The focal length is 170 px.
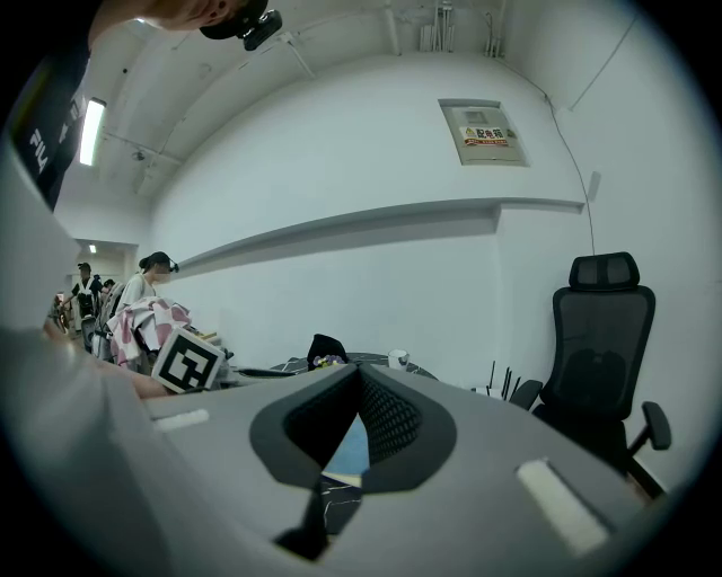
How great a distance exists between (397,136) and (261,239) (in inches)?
43.11

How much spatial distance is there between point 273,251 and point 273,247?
0.108 ft

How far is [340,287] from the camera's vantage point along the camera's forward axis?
102.7 centimetres

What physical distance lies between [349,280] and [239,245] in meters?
0.928

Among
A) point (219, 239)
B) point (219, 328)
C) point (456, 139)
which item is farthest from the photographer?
point (219, 328)

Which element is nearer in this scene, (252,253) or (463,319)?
(463,319)

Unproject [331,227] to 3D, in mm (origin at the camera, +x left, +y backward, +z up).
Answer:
(195, -1024, 358)

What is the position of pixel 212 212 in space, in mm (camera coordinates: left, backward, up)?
(1302, -1136, 627)

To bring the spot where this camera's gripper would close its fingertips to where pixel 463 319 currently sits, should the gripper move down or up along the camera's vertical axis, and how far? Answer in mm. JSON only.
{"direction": "down", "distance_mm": 144}

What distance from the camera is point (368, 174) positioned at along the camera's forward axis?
80.8 centimetres

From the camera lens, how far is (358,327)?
1010 mm

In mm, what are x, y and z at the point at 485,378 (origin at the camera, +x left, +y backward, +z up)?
(-754, -833, -575)

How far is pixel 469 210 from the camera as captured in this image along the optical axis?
2.724 ft

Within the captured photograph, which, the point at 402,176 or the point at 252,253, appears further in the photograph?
the point at 252,253

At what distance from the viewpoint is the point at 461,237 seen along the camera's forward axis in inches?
33.57

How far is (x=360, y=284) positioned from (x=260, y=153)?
125.9 cm

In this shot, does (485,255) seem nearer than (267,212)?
Yes

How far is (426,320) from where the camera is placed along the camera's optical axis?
0.914 meters

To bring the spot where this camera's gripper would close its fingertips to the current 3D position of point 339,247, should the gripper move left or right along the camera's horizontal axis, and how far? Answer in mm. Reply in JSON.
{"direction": "left", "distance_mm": 136}

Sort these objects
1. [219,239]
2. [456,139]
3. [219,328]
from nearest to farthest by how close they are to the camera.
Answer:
[456,139], [219,239], [219,328]

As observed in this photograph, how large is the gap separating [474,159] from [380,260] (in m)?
0.791

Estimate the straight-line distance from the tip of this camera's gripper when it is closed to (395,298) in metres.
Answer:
0.868

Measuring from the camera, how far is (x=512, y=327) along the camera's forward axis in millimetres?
703

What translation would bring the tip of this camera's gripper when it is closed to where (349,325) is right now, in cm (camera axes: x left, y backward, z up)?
(7.4, -91.6, -19.7)

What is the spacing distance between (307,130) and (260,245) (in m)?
0.895

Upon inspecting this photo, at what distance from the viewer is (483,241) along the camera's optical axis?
82.4 centimetres

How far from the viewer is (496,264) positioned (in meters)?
0.810
